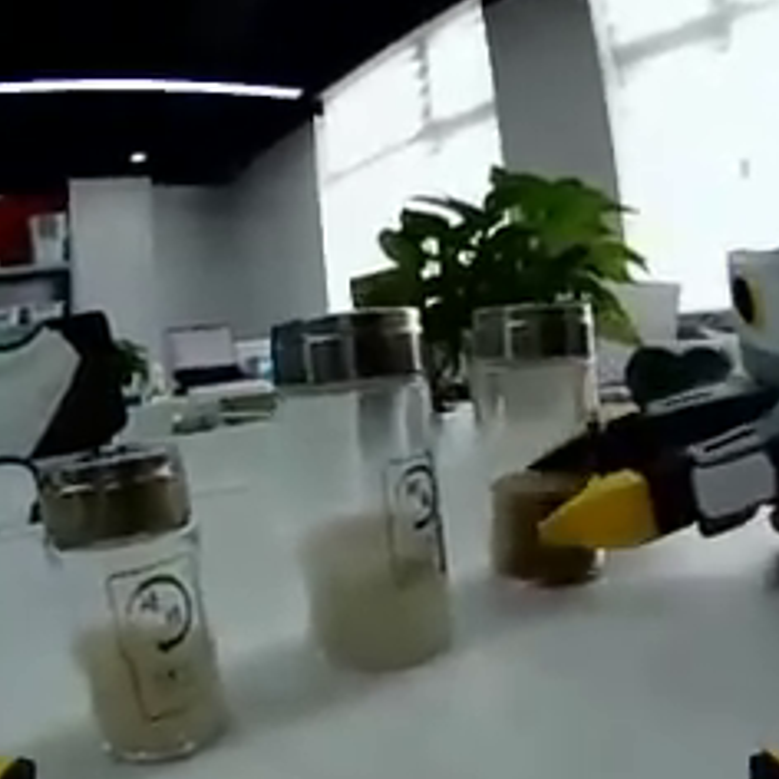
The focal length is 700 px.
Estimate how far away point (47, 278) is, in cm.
459.3
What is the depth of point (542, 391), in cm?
29.6
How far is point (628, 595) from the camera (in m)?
0.282
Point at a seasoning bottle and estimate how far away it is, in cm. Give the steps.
Position in the image: (351, 374)
Opposite edges: (301, 502), (438, 480)
Span in pixels = √((438 − 301)² + (502 − 480)²) = 139 px
Real span ≈ 4.7 cm
Distance from the camera = focal length × real span ÷ span in pixels = 700 × 4.7 ÷ 139 = 23.7 cm
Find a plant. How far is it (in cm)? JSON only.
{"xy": [533, 242], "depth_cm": 89.8}
